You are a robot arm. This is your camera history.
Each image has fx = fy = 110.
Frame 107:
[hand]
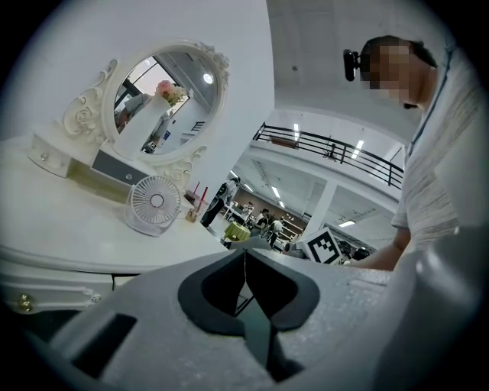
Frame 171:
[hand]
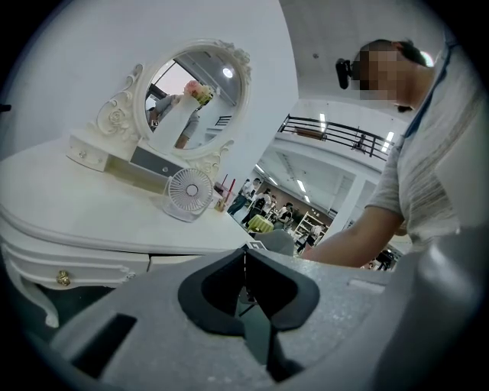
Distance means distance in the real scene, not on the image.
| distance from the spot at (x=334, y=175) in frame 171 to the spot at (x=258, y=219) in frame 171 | 251.4 centimeters. |
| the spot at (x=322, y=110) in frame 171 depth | 301.2 centimeters. |
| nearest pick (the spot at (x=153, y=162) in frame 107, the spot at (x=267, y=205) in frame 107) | The spot at (x=153, y=162) in frame 107. |
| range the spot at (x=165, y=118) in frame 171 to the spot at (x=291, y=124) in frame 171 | 412.7 centimeters. |
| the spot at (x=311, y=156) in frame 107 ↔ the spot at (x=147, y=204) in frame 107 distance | 320.0 centimeters. |
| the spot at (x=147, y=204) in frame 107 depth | 27.5 centimeters. |
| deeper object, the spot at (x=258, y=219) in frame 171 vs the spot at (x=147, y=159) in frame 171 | The spot at (x=258, y=219) in frame 171. |
